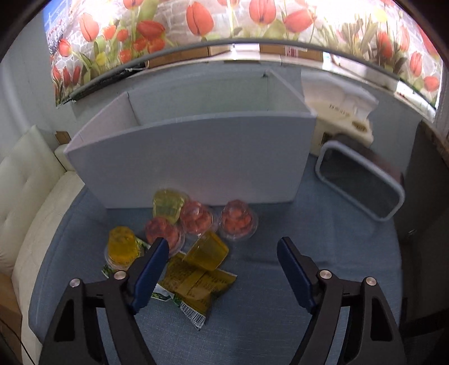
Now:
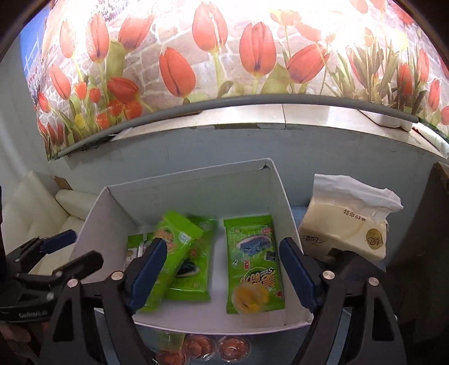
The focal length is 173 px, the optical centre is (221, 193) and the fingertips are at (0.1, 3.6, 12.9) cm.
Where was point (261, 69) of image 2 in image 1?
[264, 21]
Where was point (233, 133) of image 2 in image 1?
[239, 67]
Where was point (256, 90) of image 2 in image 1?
[259, 35]
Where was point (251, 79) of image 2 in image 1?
[256, 27]
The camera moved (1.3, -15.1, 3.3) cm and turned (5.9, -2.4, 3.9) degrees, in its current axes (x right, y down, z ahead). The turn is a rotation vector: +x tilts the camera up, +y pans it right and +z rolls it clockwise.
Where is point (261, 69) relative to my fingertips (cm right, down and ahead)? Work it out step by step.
In image 1: (264, 21)
Lens distortion: too large to triangulate
Depth by eye: about 22.0 cm
Right of the camera: about 6.4 cm
Down from the camera: about -19.9 cm
Offset = (right, down, depth) - fingertips = (6.4, -19.9, 22.0) - (0.1, 3.6, 12.9) = (6.3, -23.5, 9.1) cm
Between the fingers? no
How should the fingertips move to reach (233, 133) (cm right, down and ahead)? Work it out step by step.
In image 1: (239, 67)
Lens distortion: too large to triangulate
Depth by eye: about 32.6 cm
Right of the camera: about 2.4 cm
Down from the camera: about -12.0 cm
Offset = (right, down, depth) - fingertips = (2.4, -12.0, 32.6) - (0.1, 3.6, 12.9) = (2.3, -15.6, 19.7) cm
Between the fingers? no
